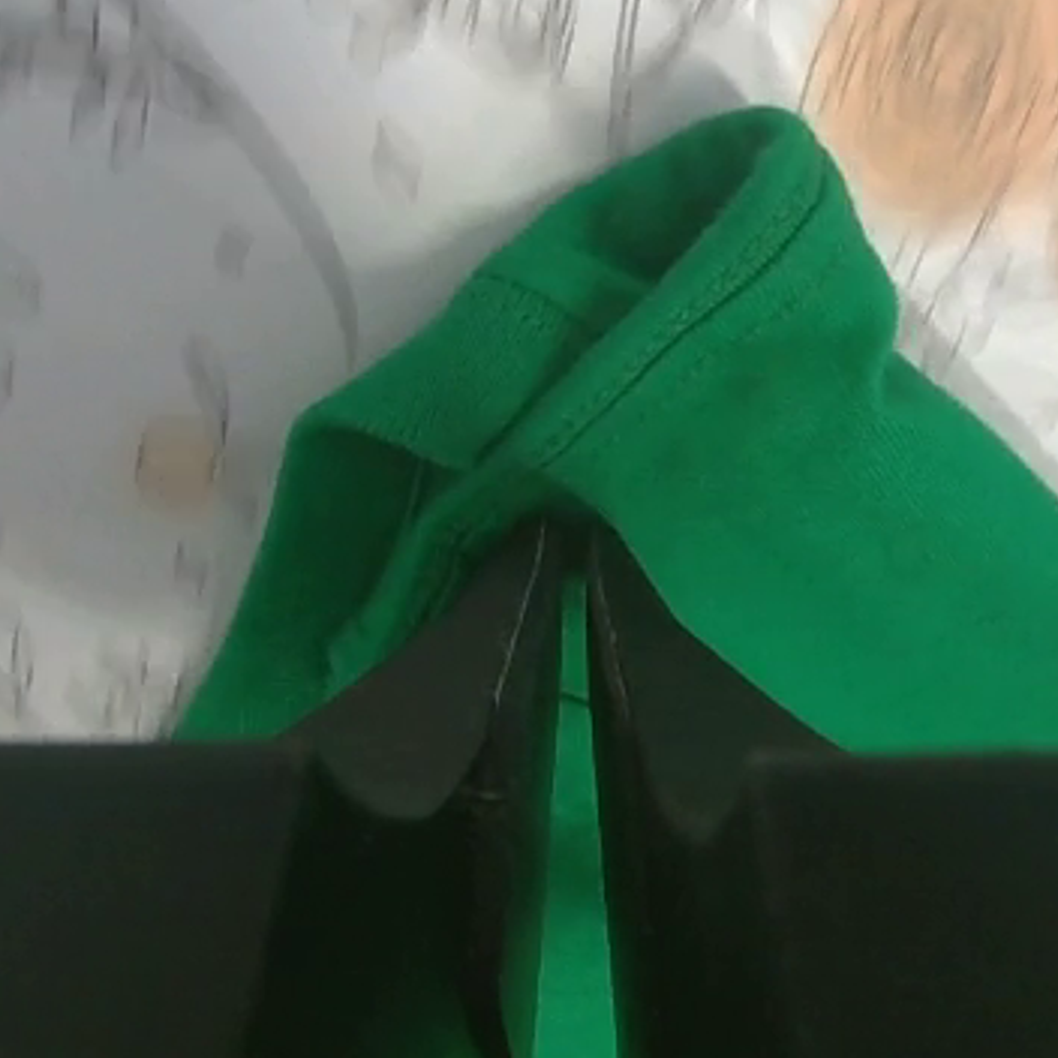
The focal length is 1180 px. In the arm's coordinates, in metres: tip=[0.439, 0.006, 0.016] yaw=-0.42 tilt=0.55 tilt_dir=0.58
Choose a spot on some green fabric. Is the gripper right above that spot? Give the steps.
Green fabric: at (668, 365)
Where the gripper would land: (563, 550)
Offset right in the image: about 0.011 m
Offset up in the image: about 0.026 m
Image right, in the arm's axes = (cos(yaw), sin(yaw)) = (cos(-0.42), sin(-0.42)) = (0.913, -0.408)
Image up, in the arm's axes = (-sin(yaw), cos(yaw)) = (0.408, 0.913)
Move = offset right * image right + offset up * image up = 0.011 * (0.913, -0.408) + 0.026 * (0.408, 0.913) = (0.021, 0.019) m
New position = tip + move = (0.439, 0.006) + (0.021, 0.019) = (0.460, 0.025) m
Distance to move = sqrt(0.021^2 + 0.019^2) = 0.028 m
Lined up (within 0.02 m)? 0.028 >= 0.02, so no
